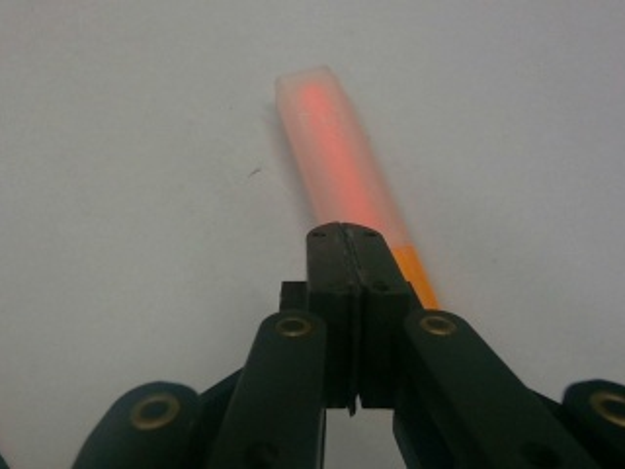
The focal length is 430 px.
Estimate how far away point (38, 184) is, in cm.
16.4
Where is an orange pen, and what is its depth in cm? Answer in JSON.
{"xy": [344, 167], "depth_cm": 14.8}
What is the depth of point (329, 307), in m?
0.077
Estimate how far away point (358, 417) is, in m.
0.131
